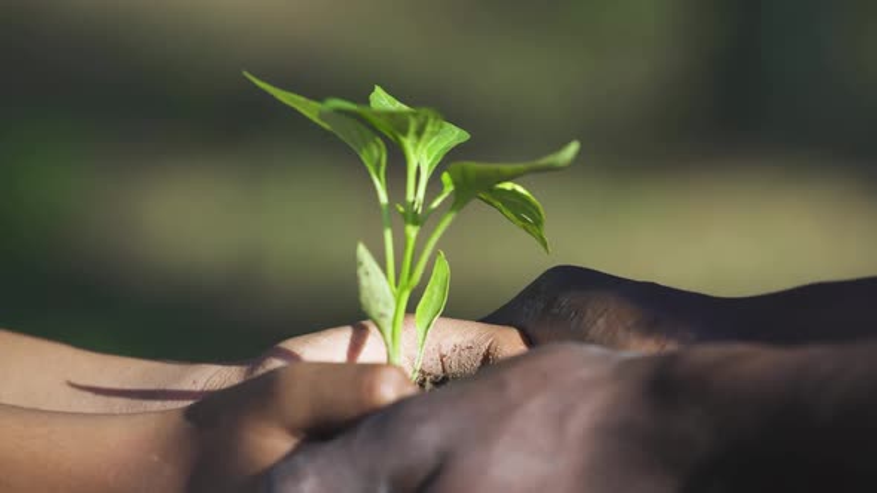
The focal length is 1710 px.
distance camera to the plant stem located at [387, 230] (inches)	23.3
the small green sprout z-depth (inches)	23.9
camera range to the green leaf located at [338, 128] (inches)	23.1
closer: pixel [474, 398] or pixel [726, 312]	pixel [474, 398]
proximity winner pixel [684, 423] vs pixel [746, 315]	pixel [684, 423]
